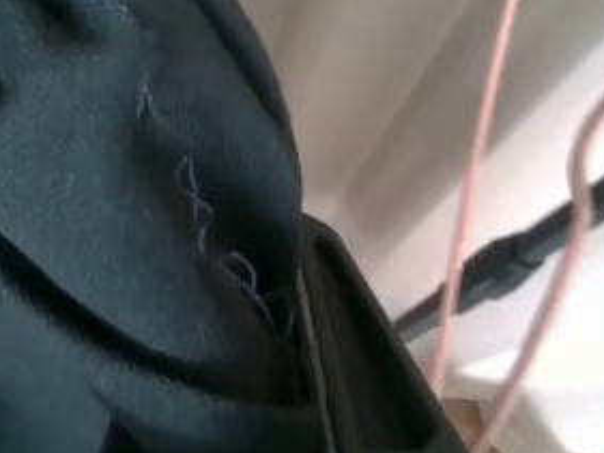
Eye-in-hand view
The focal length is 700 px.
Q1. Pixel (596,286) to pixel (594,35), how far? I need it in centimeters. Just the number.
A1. 33.1

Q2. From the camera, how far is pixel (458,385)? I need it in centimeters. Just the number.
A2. 118.5

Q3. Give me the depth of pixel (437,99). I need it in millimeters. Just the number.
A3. 814

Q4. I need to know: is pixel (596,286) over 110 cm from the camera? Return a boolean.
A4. False

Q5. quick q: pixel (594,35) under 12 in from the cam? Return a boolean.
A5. False

